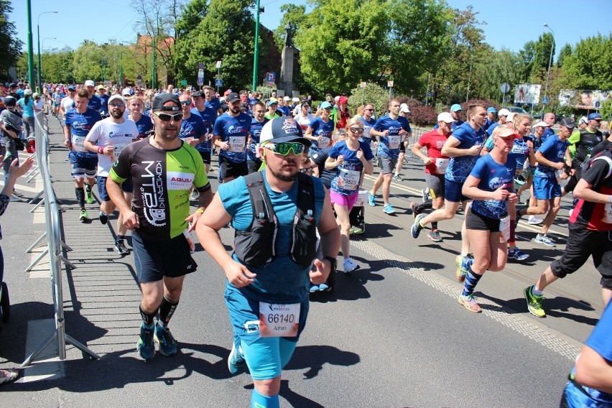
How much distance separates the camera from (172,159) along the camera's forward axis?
3902mm

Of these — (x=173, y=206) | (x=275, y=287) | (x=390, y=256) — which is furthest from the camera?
(x=390, y=256)

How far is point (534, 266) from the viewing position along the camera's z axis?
7328 millimetres

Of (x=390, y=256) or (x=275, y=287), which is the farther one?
(x=390, y=256)

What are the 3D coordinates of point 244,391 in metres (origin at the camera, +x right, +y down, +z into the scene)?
(-0.47, 1.42, 3.74)

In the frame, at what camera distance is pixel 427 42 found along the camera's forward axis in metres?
47.8

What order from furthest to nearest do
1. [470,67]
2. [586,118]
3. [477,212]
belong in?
[470,67] > [586,118] > [477,212]

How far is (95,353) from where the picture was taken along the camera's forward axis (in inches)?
160

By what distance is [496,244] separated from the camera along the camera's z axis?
534 centimetres

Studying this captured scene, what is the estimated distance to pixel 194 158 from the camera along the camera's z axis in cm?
405

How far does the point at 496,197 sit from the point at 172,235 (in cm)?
321

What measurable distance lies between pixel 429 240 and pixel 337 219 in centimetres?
247

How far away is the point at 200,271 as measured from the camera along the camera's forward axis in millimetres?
6309

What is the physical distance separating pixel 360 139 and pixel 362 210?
74.3 inches

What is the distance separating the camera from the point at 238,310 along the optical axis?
2971 millimetres

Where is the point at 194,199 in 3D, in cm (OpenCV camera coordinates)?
(-235, -10, 1040)

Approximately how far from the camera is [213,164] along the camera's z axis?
1611 cm

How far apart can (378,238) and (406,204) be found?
3.08 metres

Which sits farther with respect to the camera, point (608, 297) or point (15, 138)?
point (15, 138)

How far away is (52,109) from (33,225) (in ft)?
116

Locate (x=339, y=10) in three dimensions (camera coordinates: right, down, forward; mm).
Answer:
(3110, -18026, 45969)

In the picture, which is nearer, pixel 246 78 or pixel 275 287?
pixel 275 287

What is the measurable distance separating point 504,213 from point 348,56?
4322 cm
